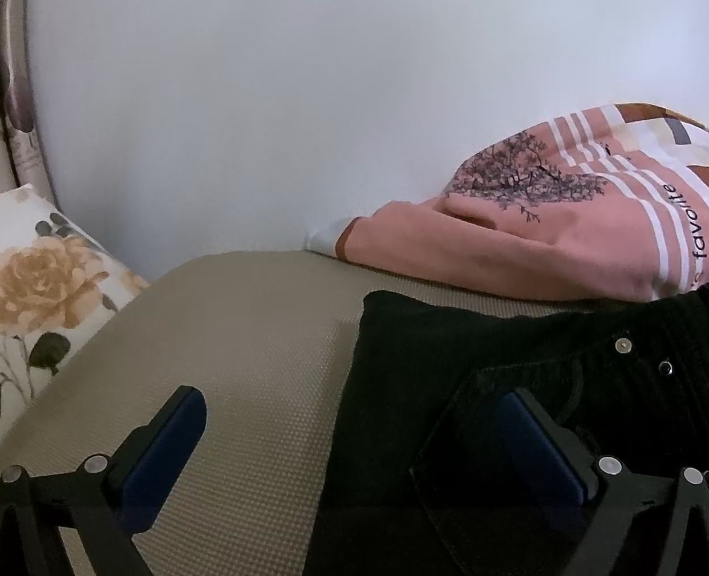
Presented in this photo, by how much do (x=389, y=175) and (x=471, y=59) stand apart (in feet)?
0.607

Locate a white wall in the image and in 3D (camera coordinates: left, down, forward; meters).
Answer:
[351, 71], at (0.004, -0.265, 0.370)

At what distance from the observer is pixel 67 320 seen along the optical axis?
27.4 cm

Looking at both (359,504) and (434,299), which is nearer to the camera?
(359,504)

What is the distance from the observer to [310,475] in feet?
0.526

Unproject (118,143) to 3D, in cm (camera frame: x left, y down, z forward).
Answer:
(42.1, -25.7, 48.3)

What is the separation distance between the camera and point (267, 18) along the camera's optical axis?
34.5 cm

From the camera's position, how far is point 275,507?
0.144 meters

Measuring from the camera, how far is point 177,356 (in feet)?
0.833

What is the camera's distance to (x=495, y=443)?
0.411ft

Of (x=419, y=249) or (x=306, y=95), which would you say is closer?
(x=419, y=249)

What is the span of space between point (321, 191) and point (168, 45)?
1.121ft

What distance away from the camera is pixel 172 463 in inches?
3.16

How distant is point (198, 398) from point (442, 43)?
42.1cm

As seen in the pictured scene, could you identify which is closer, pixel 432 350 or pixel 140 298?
pixel 432 350

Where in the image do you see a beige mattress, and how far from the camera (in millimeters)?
[236, 334], 272 millimeters

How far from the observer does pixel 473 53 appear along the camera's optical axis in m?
0.325

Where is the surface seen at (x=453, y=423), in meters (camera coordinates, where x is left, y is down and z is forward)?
(-0.042, 0.058, 0.137)

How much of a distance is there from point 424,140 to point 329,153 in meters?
0.124
